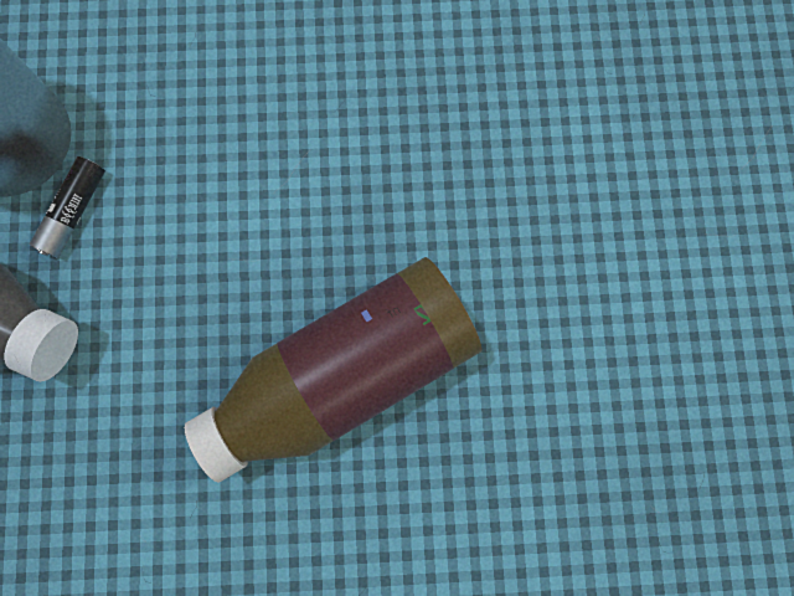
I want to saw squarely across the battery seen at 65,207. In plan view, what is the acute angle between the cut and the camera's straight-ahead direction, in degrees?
66°

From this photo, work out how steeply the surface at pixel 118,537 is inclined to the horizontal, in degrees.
0°

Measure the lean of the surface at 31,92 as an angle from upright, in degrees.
3°

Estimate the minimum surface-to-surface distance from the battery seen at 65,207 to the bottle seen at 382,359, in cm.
11.0 cm

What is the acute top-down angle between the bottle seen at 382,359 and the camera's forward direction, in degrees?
58°

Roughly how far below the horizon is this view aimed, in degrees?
80°

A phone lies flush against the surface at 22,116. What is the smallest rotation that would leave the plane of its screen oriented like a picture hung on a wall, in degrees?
2°

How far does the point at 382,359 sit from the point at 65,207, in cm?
17.7 cm

